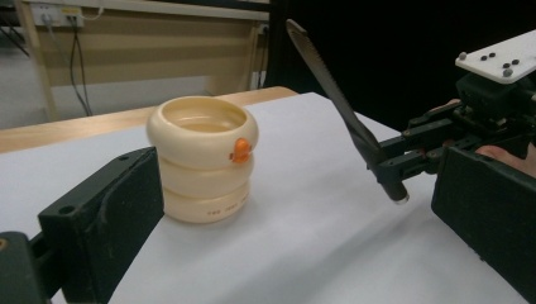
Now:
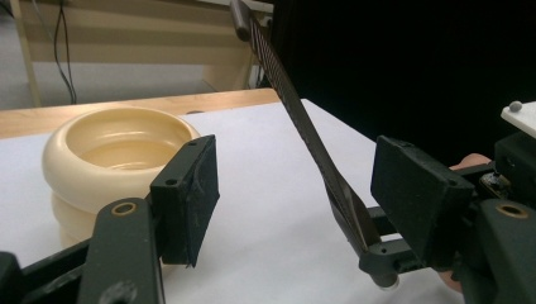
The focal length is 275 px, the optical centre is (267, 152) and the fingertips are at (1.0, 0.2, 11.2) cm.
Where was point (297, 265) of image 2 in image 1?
[328, 203]
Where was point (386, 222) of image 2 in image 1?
[391, 148]
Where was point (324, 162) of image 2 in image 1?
[346, 112]
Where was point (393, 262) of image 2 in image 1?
[399, 171]
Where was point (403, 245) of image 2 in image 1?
[405, 157]
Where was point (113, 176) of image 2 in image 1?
[204, 137]
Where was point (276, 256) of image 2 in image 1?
[310, 200]
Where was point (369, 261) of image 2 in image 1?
[381, 173]
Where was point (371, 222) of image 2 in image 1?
[381, 149]
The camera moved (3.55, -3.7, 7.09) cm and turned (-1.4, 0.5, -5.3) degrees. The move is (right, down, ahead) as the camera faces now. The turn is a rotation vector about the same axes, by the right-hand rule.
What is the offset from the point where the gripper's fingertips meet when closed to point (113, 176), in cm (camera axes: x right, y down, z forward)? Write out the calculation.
Same point in image 1: (204, 137)
Lens distortion: small
Corrected for the turn = (204, 137) rotated by (1.4, -0.5, 5.3) degrees = (203, 124)
Shift in x = 203 - 113 = 90 px
Pixels from centre = 203 - 267 = -64 px
Depth = (focal length * move right - pixels from centre * move ahead) / shift = (275 * 3.55 - (-64) * 7.09) / 90 = (976.25 - (-453.76)) / 90 = 1430.01 / 90 = 15.9 cm
Right of the camera = (x - centre x) * depth / focal length = (113 - 267) * 15.9 / 275 = -8.9 cm
Down from the camera = (y - centre y) * depth / focal length = (176 - 152) * 15.9 / 275 = 1.4 cm
From the fingertips = (right, down, depth) - fingertips = (-8.9, 1.4, 15.9) - (1.0, 0.2, 11.2) = (-9.9, 1.2, 4.7) cm
Between the fingers? no
